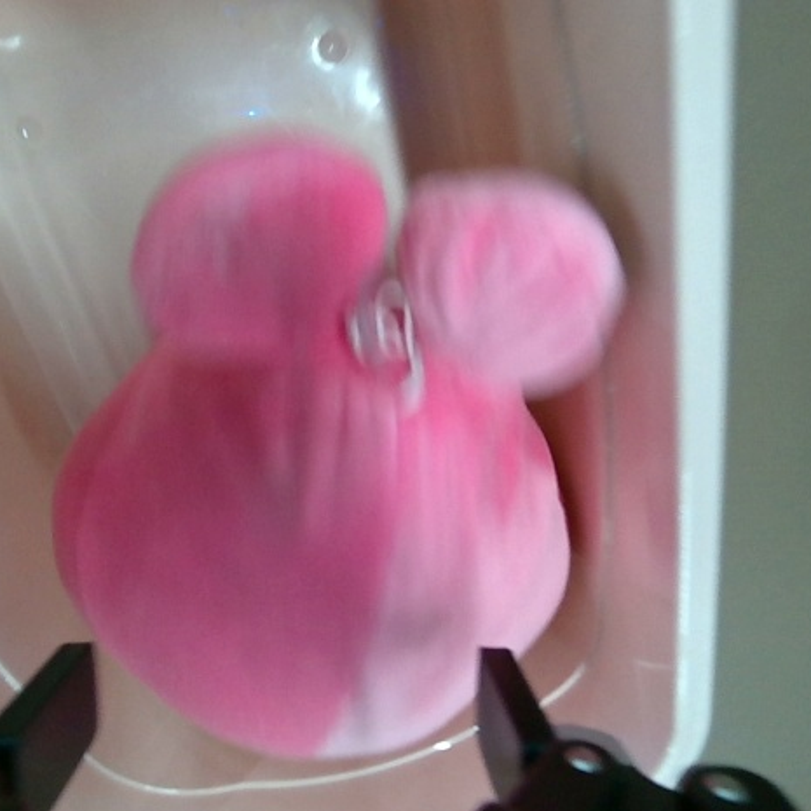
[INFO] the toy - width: 13.8 cm
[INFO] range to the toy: 17.8 cm
